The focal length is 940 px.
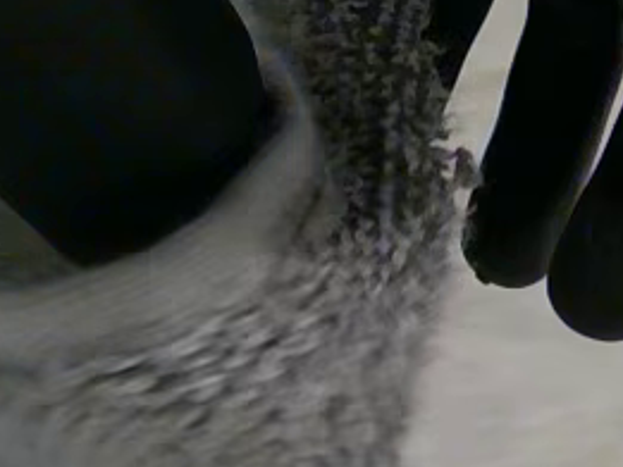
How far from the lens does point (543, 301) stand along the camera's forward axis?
630 millimetres

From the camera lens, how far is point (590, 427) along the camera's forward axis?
0.60 meters

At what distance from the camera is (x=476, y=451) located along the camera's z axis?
0.58m

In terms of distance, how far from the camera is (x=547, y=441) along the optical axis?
589 millimetres

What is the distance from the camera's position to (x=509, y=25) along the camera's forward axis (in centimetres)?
71.1

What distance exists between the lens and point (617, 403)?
2.001 ft
